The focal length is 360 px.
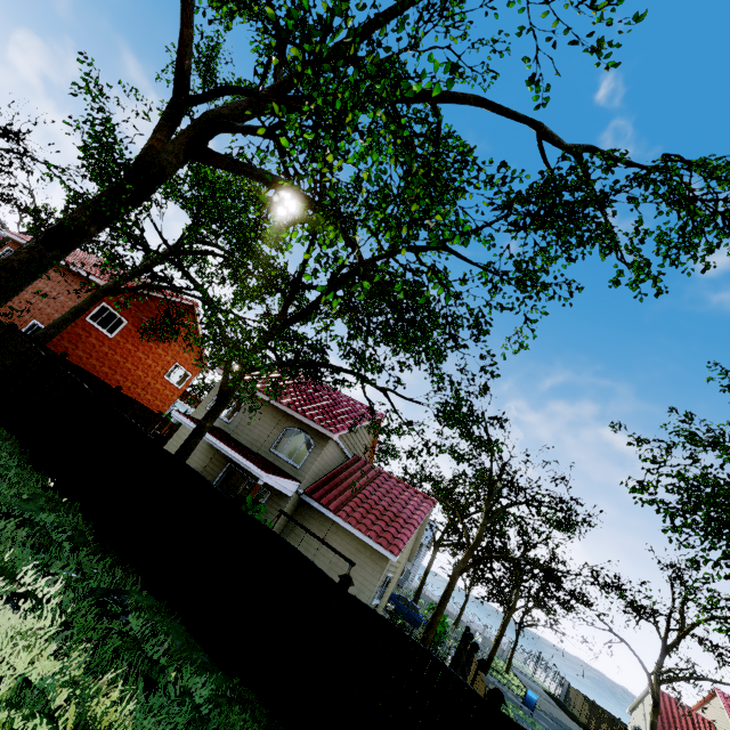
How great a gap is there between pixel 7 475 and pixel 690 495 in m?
17.3

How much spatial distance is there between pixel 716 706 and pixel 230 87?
6026 centimetres

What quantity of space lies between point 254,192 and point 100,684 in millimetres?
16227

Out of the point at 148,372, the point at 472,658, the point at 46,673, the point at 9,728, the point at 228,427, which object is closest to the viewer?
the point at 9,728

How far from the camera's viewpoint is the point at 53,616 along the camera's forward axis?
213 inches

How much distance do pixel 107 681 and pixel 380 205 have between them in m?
13.7

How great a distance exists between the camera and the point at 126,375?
2494 cm

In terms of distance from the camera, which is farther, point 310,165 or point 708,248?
point 708,248

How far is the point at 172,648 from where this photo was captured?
6.32 metres

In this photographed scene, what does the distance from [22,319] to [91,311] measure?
4.30 metres

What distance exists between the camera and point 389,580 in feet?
59.6

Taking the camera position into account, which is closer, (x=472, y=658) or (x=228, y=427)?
(x=472, y=658)

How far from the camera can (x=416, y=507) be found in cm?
1861

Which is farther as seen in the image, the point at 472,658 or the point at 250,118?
the point at 250,118

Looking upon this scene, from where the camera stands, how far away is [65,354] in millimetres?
16766

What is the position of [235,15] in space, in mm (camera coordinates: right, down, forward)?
(-4855, -13110, 13688)

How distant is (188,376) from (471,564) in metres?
24.2

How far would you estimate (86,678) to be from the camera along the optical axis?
4621 mm

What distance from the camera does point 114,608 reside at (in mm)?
6465

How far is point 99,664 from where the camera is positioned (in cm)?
523

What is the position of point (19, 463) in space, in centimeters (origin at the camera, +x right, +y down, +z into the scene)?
(-919, 263, 972)

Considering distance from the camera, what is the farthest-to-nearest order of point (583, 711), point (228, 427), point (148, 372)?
point (583, 711) > point (148, 372) > point (228, 427)

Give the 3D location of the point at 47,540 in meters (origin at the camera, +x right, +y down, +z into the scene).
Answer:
(-6.24, 3.44, 7.17)
